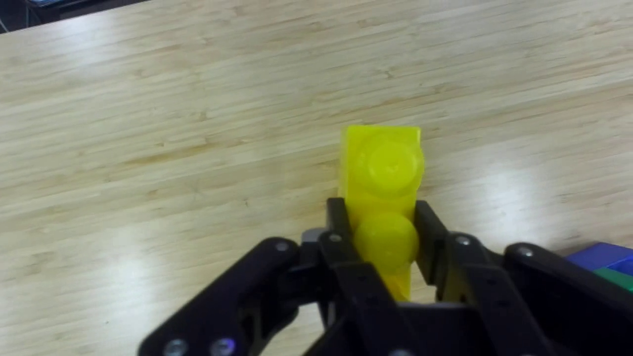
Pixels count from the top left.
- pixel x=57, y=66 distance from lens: 312mm
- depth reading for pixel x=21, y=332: 318mm
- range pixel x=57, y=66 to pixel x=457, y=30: 343mm
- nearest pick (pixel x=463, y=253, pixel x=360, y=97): pixel x=463, y=253
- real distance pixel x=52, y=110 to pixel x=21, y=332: 196mm
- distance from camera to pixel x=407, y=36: 306mm
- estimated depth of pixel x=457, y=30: 306mm
